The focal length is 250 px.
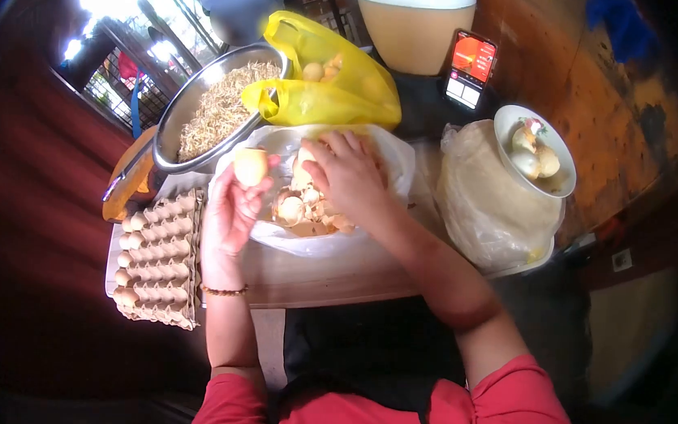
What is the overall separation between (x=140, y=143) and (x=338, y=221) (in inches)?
29.31

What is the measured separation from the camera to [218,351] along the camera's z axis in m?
0.299

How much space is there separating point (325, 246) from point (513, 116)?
0.341 meters

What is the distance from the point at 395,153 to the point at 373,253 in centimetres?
15.0

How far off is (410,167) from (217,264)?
29.4cm

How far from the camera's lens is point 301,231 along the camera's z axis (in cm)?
39.6

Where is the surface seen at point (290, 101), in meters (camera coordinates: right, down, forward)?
(-0.069, -0.161, 0.333)

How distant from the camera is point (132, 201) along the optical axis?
554mm

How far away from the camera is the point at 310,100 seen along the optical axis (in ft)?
1.122

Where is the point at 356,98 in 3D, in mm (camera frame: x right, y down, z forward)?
(30, -181, 370)

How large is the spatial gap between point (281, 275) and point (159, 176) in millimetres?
490

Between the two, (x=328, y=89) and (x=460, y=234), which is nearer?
(x=460, y=234)

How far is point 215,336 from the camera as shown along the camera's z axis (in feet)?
0.990

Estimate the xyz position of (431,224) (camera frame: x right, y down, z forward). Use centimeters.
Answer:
(15.4, 2.1, 39.4)

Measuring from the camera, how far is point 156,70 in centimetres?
160.6

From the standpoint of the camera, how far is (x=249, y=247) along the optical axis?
43.4 cm

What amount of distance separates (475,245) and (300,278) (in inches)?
10.69

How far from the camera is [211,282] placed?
0.302 metres

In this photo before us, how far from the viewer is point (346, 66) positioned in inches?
13.98

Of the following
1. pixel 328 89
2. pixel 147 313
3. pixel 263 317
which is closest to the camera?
pixel 328 89

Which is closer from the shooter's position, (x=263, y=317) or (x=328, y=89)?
(x=328, y=89)

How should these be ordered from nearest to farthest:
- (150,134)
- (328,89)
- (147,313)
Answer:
(328,89)
(147,313)
(150,134)

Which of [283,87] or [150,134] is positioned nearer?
[283,87]
